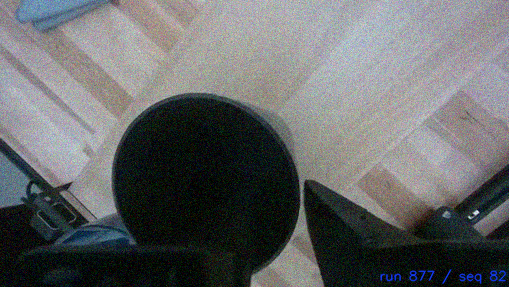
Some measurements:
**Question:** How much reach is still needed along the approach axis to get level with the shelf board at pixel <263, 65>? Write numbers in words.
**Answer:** thirteen centimetres

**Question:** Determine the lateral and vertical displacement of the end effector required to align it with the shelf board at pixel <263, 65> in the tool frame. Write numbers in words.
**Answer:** zero centimetres left, four centimetres up

